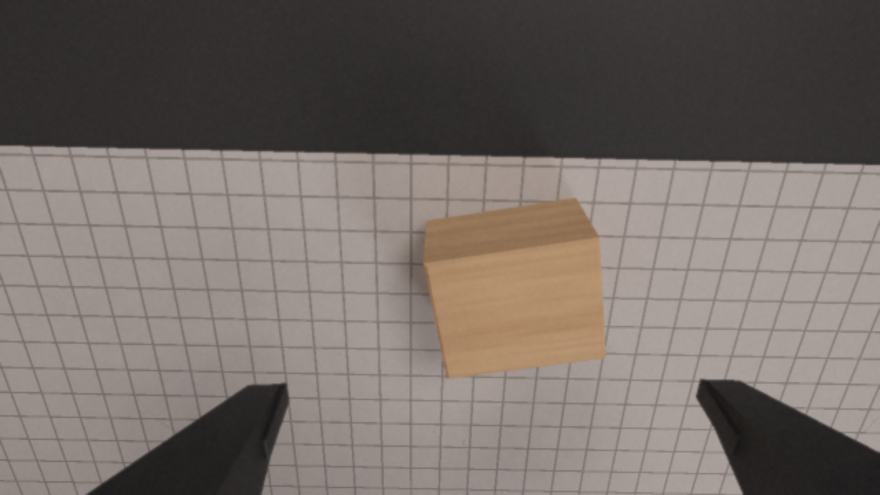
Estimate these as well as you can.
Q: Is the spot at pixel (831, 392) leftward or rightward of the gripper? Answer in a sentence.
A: To reach the spot at pixel (831, 392), the hand has to go right.
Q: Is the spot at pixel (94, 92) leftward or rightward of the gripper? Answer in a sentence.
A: To reach the spot at pixel (94, 92), the hand has to go left.
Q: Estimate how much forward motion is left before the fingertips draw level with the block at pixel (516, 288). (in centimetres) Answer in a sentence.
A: The forward distance from the fingertips along the tool axis to the block at pixel (516, 288) is 2.8 centimetres.
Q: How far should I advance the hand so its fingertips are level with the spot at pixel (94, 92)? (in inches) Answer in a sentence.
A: Looking down the gripper's axis, the fingertips are behind the spot at pixel (94, 92) by 2.2 inches.
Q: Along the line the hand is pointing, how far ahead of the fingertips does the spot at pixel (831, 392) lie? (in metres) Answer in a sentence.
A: Along the tool axis, the spot at pixel (831, 392) sits beyond the tool tip by 0.053 metres.
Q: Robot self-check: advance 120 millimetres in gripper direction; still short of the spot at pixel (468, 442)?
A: no
